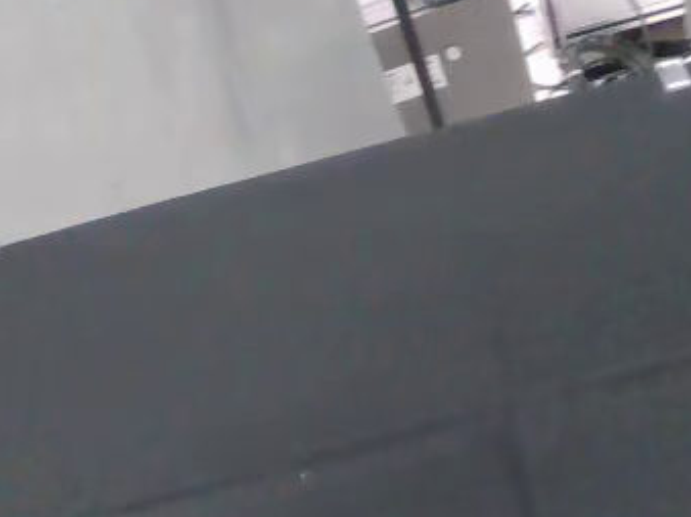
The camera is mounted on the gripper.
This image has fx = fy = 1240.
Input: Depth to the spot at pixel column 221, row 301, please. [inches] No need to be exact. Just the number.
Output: 30
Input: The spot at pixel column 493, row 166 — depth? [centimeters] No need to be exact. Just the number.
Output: 80
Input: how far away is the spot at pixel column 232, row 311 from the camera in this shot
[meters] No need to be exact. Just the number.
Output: 0.74
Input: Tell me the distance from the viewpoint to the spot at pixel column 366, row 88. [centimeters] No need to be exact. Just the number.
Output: 202
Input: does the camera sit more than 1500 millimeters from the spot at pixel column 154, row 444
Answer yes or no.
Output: no
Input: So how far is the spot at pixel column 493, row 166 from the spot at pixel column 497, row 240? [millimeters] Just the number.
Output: 95
